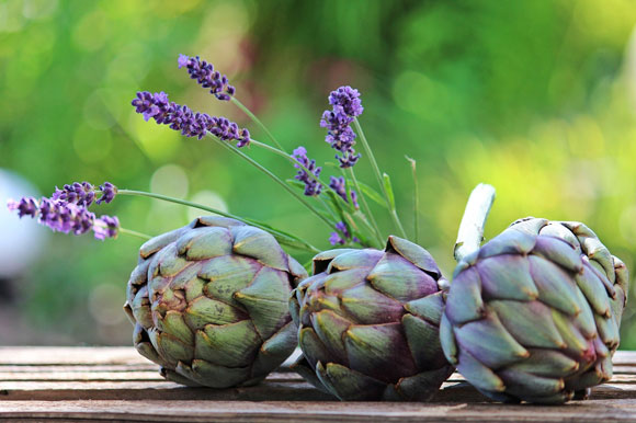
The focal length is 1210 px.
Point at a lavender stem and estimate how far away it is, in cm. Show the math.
Location: (256, 121)
Edges: (231, 96), (284, 149)
Size in pixels = sqrt((284 - 231)^2 + (149 - 96)^2) = 75 px
Physical size ≈ 4.2 cm
Depth = focal length * physical size / size in pixels = 1210 * 4.2 / 75 = 67.8 cm
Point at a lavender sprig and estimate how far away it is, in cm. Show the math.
Location: (188, 118)
Edges: (133, 100), (249, 140)
Size in pixels = sqrt((249 - 133)^2 + (140 - 100)^2) = 123 px
Physical size ≈ 6.6 cm
Depth = focal length * physical size / size in pixels = 1210 * 6.6 / 123 = 64.9 cm
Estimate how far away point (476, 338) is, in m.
0.540
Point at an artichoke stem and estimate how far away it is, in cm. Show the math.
Location: (474, 220)
Edges: (460, 261), (487, 184)
Size in pixels = sqrt((487 - 460)^2 + (261 - 184)^2) = 82 px
Physical size ≈ 4.4 cm
Depth = focal length * physical size / size in pixels = 1210 * 4.4 / 82 = 64.9 cm
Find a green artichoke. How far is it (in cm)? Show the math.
Location: (536, 312)
Edges: (470, 383), (602, 244)
Size in pixels = sqrt((602 - 470)^2 + (383 - 244)^2) = 192 px
Physical size ≈ 8.6 cm
Depth = focal length * physical size / size in pixels = 1210 * 8.6 / 192 = 54.2 cm
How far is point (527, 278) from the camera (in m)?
0.542
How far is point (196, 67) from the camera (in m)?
0.659
